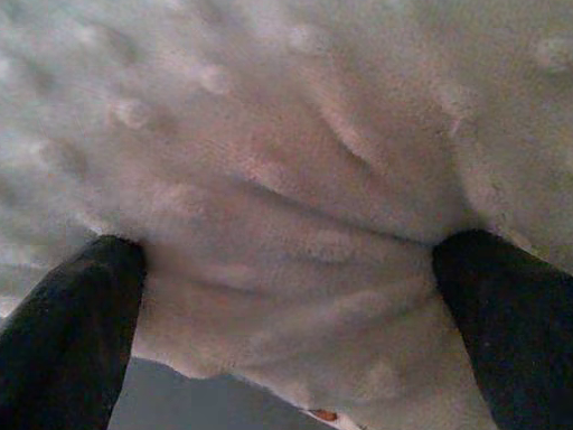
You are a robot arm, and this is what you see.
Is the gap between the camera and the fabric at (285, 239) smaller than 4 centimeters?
no

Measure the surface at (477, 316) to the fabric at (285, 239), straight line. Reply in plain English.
The vector from the surface at (477, 316) to the fabric at (285, 239) has a length of 3.8 centimeters.

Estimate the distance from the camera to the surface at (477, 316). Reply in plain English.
Seen from the camera, the surface at (477, 316) lies at a depth of 8.3 centimeters.

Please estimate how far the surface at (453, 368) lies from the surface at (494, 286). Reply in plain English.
The estimated distance from the surface at (494, 286) to the surface at (453, 368) is 2.8 centimeters.

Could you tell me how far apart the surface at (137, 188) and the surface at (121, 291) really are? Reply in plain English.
The distance of the surface at (137, 188) from the surface at (121, 291) is about 2.1 centimeters.

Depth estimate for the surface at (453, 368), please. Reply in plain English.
Along the camera's viewing axis, the surface at (453, 368) is 9.7 centimeters out.

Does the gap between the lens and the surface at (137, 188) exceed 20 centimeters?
no

